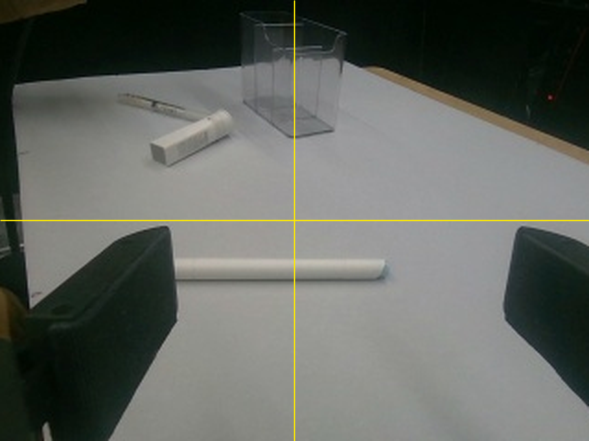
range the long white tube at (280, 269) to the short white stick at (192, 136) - 18.7 centimetres
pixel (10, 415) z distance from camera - 4.5 centimetres
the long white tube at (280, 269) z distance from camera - 24.3 centimetres
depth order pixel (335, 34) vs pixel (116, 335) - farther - Pixel (335, 34)
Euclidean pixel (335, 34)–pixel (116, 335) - 39.3 centimetres
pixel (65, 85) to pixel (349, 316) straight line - 48.3 centimetres
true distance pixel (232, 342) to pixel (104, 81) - 46.0 centimetres
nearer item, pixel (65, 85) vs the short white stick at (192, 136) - The short white stick at (192, 136)
